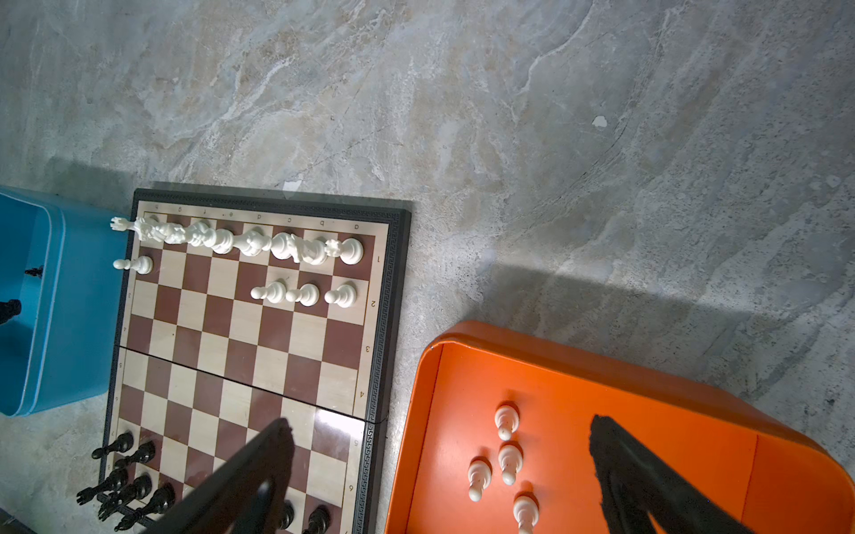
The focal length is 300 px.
Sweeping your eyes across the image from right to left, which do you reach first, the white pawn at x=479, y=468 or the black pawn at x=123, y=443?
the white pawn
Panning which way, right or left, would bring the black pawn at x=123, y=443 through the centre of the view before it exits?
left
